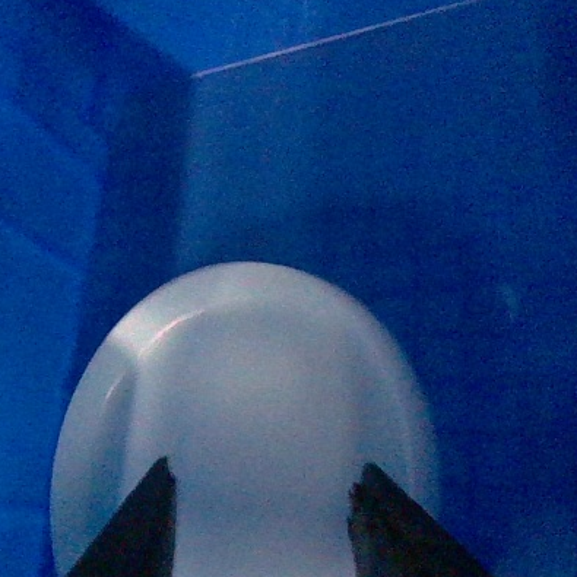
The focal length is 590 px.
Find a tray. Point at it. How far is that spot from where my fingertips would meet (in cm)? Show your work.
Where the fingertips would meet: at (262, 478), depth ≈ 10.1 cm
Tray: at (243, 376), depth ≈ 28.2 cm
Forward = object depth - fingertip depth = 28.2 - 10.1 = 18.1 cm
Right of the fingertips ≈ 0.7 cm
Down from the fingertips ≈ -0.8 cm
Distance = sqrt(forward^2 + right^2 + down^2) = sqrt(18.1^2 + 0.7^2 + (-0.8)^2) = 18.1 cm
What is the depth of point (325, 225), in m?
0.294
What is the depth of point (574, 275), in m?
0.236
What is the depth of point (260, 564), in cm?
25.0
